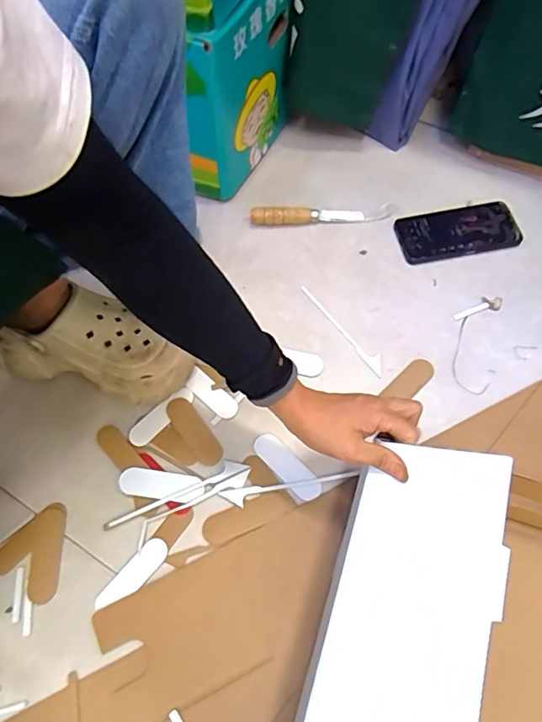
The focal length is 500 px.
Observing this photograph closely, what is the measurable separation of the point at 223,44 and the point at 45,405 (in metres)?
0.47

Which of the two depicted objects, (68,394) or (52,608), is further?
(68,394)

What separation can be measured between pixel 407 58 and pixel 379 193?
17.5 cm

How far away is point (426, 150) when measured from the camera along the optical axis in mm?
784

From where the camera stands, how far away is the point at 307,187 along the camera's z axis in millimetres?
743

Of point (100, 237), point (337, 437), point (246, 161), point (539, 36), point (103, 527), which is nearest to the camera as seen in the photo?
point (100, 237)

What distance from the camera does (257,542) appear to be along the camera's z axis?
0.53m

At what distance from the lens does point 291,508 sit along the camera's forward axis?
1.781 feet

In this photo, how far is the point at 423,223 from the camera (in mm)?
696

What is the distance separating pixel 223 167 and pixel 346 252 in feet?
0.68

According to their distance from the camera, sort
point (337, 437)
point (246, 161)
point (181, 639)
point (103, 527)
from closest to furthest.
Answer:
1. point (337, 437)
2. point (181, 639)
3. point (103, 527)
4. point (246, 161)

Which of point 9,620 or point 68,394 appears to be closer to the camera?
point 9,620

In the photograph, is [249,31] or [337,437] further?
[249,31]

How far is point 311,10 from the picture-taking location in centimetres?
64.6

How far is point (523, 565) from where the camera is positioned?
1.670ft

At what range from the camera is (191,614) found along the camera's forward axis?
501mm

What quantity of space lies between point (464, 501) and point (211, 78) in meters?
0.53

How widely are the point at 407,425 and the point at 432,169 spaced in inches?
19.37

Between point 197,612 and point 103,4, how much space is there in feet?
1.67

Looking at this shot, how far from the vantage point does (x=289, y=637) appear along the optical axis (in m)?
0.48

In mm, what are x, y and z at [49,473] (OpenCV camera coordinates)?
(-256, 130, 573)

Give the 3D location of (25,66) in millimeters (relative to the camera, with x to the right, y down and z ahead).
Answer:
(-117, -140, 236)

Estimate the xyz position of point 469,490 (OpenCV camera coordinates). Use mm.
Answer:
(157, 102, 392)
